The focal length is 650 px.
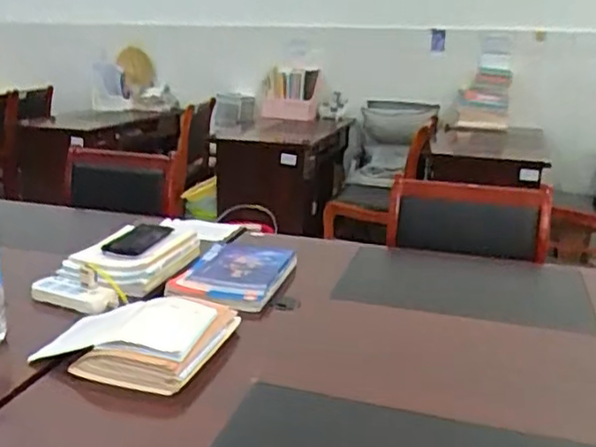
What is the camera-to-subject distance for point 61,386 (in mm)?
1053

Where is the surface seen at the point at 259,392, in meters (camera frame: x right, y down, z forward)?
(-0.060, 0.260, 1.000)

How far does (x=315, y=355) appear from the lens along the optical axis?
1263 mm

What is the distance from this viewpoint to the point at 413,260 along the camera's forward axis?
5.496 feet

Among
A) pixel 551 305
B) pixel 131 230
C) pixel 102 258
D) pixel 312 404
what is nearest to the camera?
pixel 312 404

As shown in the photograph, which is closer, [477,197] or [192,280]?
[192,280]

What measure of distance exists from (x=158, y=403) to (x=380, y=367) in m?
0.407

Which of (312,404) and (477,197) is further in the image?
(477,197)

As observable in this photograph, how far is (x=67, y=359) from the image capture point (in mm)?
1066

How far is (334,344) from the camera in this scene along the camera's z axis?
1.291m

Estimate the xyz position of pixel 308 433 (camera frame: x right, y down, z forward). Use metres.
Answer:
(0.015, 0.300, 0.934)

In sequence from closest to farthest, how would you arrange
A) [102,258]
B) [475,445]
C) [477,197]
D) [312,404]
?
[475,445] → [312,404] → [102,258] → [477,197]

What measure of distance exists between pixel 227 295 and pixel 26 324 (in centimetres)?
42.9

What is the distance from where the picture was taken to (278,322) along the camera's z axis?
132.1cm

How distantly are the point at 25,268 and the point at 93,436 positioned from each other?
1.926ft

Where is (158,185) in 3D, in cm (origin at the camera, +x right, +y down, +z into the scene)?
(-49.3, -13.6, 229.2)

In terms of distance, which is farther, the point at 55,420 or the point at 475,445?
the point at 55,420

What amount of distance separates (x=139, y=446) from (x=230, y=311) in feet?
1.030

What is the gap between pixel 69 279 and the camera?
1.410 meters

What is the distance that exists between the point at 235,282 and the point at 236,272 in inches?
1.71

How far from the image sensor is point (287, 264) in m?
1.466

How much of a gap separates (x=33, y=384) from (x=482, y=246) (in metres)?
1.474

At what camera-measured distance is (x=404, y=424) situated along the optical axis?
0.931 m
